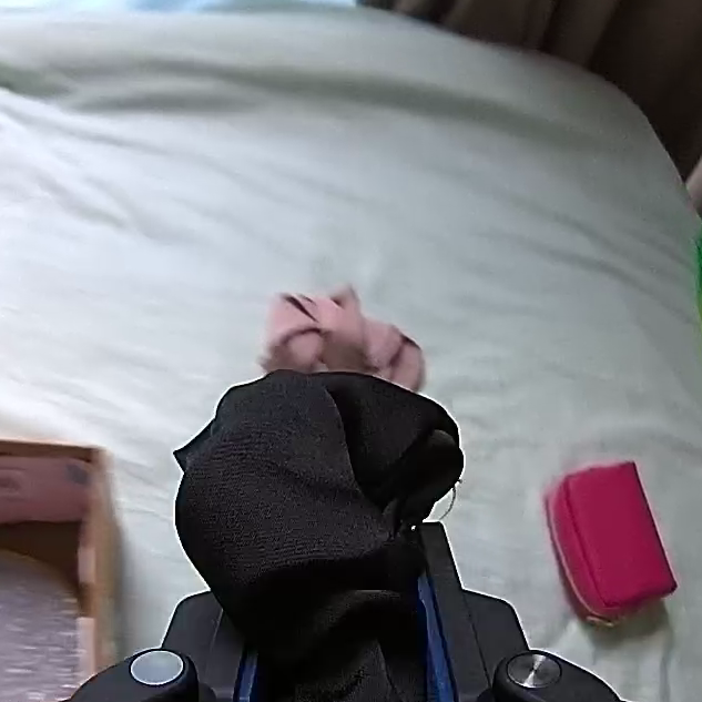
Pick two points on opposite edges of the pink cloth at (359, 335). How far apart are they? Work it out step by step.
Physical size ≈ 11.0 cm
Edge pixels: (267, 324), (416, 343)
Size in pixels = √((416 − 267)² + (343 − 324)²) = 150 px
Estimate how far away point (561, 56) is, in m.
0.82
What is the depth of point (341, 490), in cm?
9.6
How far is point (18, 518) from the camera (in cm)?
36.9
